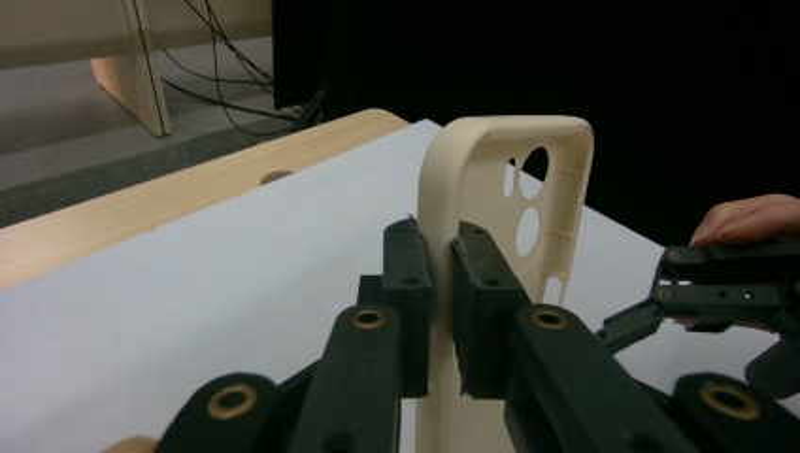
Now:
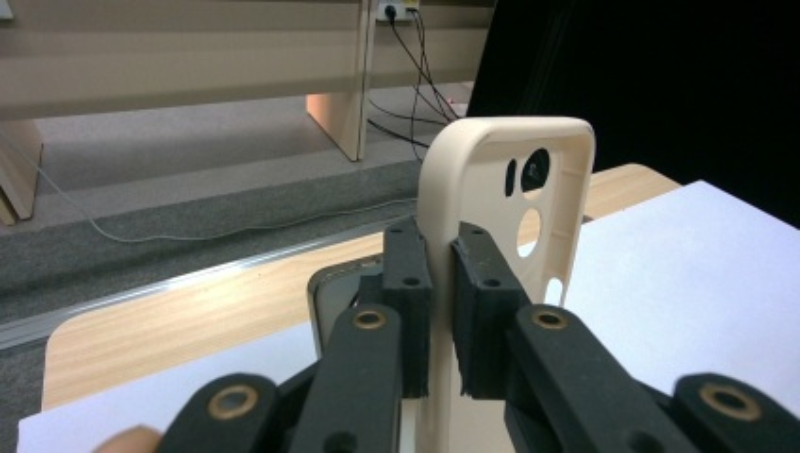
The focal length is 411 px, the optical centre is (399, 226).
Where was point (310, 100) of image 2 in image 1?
[96, 69]
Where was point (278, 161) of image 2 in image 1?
[57, 147]
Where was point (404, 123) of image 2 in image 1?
[223, 87]
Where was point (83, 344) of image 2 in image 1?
out of view
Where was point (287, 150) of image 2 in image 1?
[71, 131]
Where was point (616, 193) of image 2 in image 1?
[338, 143]
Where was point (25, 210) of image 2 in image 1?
out of view
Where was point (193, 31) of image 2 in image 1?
out of view
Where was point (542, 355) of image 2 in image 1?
on the gripper
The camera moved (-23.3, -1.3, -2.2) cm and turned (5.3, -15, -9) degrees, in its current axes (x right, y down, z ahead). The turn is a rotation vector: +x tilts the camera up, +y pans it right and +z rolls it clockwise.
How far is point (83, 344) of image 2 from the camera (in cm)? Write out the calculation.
Same point in image 1: out of view, so can't triangulate
Depth ≈ 31.1 cm
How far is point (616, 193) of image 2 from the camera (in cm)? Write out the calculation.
Same point in image 1: (338, 143)
Lens distortion: small
Corrected for the turn = (338, 143) rotated by (-5.3, 15, 9) degrees = (457, 182)
Parallax in x = 457 - 616 = -159 px
Pixels from centre = 457 - 399 = 58 px
Depth = (focal length · move right - pixels from centre · move ahead) / parallax = (411 · (-23.3) - 58 · (-2.2)) / (-159) = (-9576.3 - (-127.6)) / (-159) = -9448.7 / (-159) = 59.4 cm
